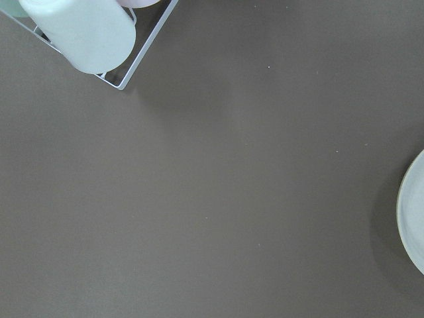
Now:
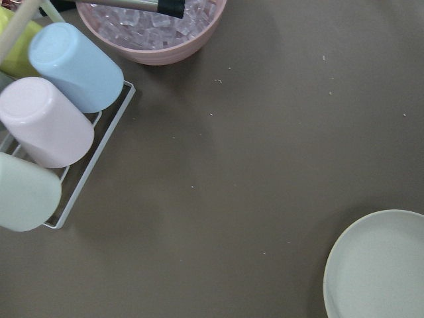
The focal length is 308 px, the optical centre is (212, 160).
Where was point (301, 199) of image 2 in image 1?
[390, 99]
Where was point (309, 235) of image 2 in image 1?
[390, 140]
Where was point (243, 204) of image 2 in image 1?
[324, 95]
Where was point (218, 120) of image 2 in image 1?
out of view
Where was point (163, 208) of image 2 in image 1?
[234, 85]
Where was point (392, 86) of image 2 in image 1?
out of view
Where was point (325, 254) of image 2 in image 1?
[403, 163]
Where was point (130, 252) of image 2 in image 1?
[193, 126]
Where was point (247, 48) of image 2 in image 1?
out of view
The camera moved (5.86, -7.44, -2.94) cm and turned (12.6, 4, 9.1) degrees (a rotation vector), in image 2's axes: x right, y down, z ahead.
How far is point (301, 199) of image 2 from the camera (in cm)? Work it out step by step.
Same point in image 1: (390, 99)
Lens distortion: small
With the camera's turn undone = (390, 99) rotated by (-12.6, -4, -9.1) degrees = (352, 144)
Shift in y = 144 - 199 = -55 px
Pixels from centre = 144 - 160 = -16 px
Depth = (focal length * move down - pixels from centre * move ahead) / shift = (308 * (-7.44) - (-16) * (-2.94)) / (-55) = (-2291.52 - 47.04) / (-55) = -2338.56 / (-55) = 42.5 cm
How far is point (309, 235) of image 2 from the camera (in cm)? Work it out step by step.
Same point in image 1: (390, 140)
Lens distortion: small
With the camera's turn undone = (390, 140) rotated by (-12.6, -4, -9.1) degrees = (363, 182)
Shift in x = 363 - 309 = 54 px
Pixels from centre = 363 - 212 = 151 px
Depth = (focal length * move right - pixels from centre * move ahead) / shift = (308 * 5.86 - 151 * (-2.94)) / 54 = (1804.88 - (-443.94)) / 54 = 2248.82 / 54 = 41.6 cm
